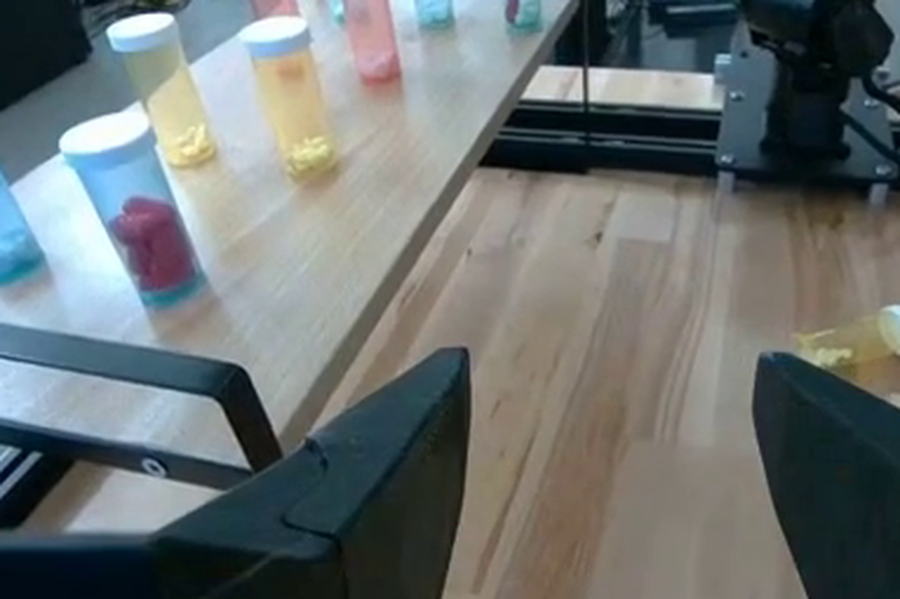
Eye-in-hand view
Does the gripper undershoot the yellow bottle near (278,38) with its fingertips when it advances 19 inches in its pointing direction?
Nope.
For alignment with the gripper, which side of the frame should the yellow bottle be shifted toward?
right
Which vertical image direction should the gripper follow to keep its distance from the yellow bottle?
down
